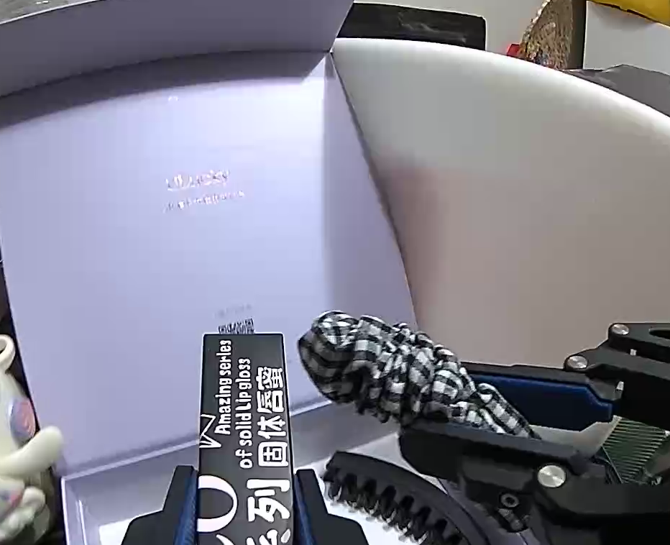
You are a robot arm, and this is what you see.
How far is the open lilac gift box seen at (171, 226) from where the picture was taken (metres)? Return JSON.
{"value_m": 0.220}
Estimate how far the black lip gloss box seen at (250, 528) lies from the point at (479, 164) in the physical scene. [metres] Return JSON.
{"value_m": 0.203}
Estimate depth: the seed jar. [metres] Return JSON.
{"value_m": null}
